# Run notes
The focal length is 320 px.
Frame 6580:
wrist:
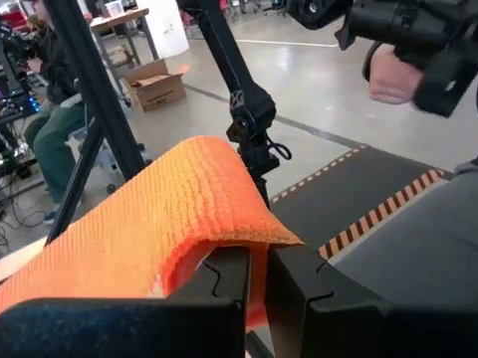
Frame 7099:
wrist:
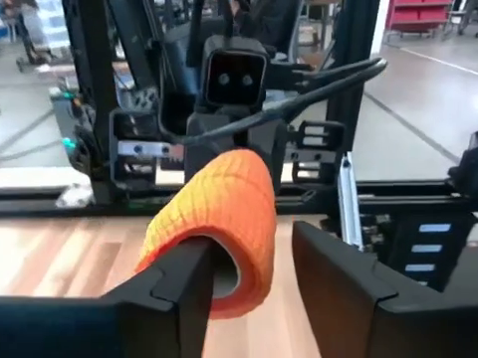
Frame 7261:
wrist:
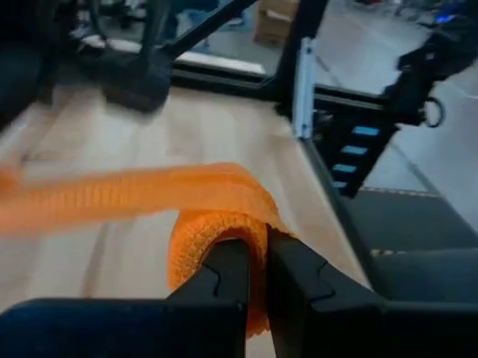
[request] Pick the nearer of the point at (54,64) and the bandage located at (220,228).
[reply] bandage located at (220,228)
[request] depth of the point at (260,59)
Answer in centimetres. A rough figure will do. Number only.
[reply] 314
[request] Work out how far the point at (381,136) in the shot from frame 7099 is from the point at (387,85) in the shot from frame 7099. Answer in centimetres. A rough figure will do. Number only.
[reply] 170
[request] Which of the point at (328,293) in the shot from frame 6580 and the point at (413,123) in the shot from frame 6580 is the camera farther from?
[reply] point at (413,123) in the shot from frame 6580
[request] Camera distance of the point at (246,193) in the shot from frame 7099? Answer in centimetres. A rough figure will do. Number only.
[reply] 11
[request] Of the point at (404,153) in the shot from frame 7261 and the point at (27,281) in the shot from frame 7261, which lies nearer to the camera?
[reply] point at (27,281) in the shot from frame 7261
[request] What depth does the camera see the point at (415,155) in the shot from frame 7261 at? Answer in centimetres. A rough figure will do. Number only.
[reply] 228
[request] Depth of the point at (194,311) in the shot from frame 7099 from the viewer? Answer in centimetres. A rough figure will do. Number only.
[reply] 7
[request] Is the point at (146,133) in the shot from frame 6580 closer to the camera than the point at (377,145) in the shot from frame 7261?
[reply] No.
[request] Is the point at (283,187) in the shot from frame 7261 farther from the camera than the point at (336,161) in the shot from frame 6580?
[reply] No.
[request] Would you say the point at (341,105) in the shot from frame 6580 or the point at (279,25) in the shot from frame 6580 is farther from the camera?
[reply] point at (279,25) in the shot from frame 6580
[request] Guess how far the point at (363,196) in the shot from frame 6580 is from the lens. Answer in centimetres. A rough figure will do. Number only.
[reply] 167
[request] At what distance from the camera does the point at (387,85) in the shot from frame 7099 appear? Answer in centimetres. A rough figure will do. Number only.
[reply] 411
